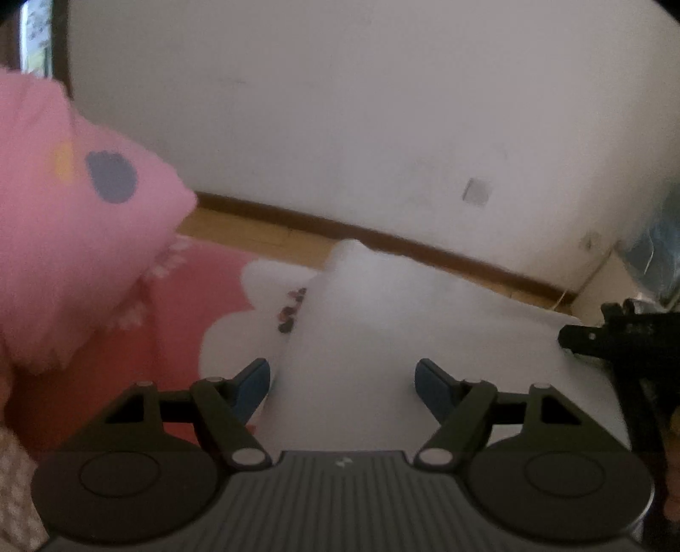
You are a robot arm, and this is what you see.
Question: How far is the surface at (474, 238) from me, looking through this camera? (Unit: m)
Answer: 1.22

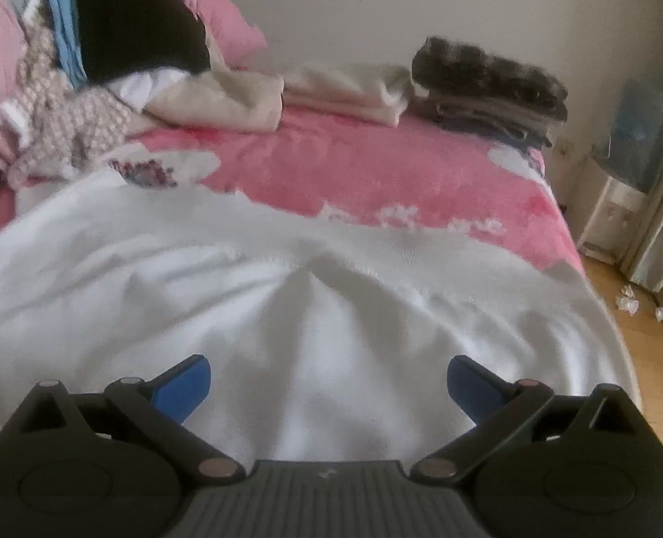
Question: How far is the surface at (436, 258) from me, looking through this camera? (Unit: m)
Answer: 0.27

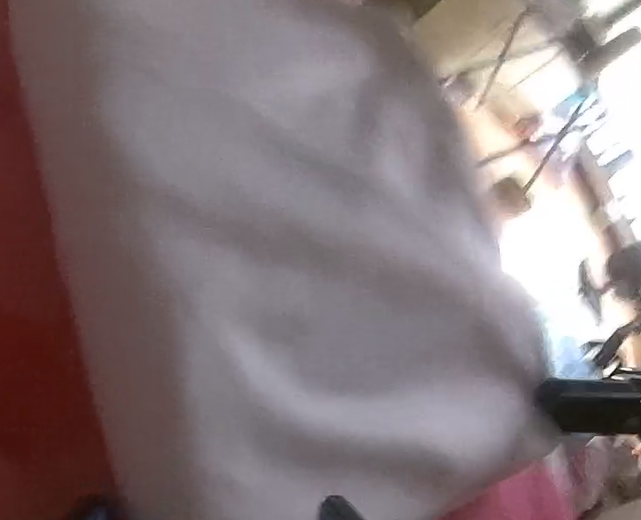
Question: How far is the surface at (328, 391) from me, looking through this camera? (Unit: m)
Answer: 0.19

